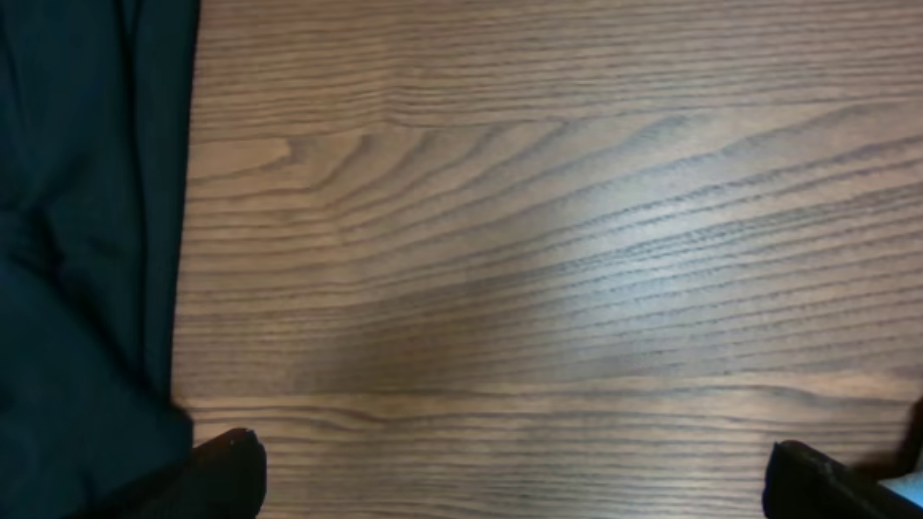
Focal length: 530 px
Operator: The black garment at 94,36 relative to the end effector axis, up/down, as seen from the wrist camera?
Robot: 2.6 in up
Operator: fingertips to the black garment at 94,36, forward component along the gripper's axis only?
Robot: roughly 7.8 in
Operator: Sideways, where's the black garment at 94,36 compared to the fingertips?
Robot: 7.8 in to the left
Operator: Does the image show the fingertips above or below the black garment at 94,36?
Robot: below
